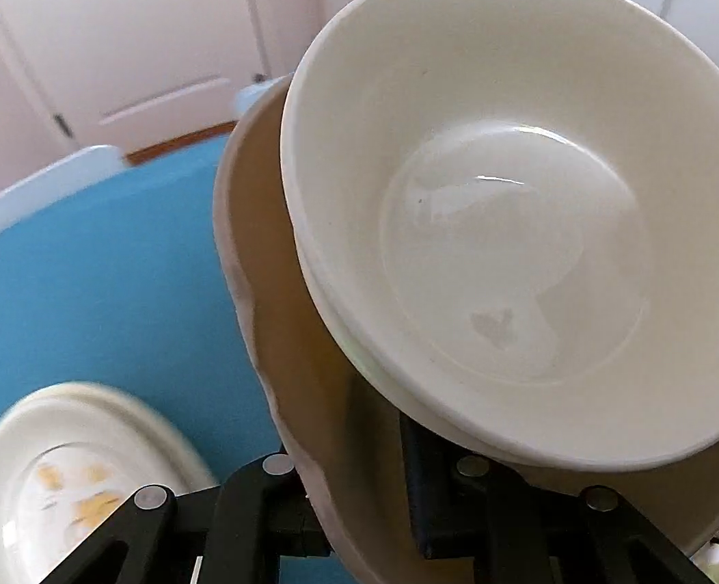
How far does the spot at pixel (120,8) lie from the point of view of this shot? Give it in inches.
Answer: Measured from the camera, the spot at pixel (120,8) is 29.4 in away.
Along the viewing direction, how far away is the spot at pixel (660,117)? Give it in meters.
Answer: Measured from the camera, the spot at pixel (660,117) is 0.088 m away.
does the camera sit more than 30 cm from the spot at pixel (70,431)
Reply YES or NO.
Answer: NO
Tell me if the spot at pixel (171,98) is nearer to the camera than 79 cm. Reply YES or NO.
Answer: NO
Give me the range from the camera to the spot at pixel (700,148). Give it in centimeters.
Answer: The distance from the camera to the spot at pixel (700,148) is 8.3 cm.
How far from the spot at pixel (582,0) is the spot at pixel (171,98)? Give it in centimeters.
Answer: Measured in 3D, the distance from the spot at pixel (171,98) to the spot at pixel (582,0) is 123.0 cm.
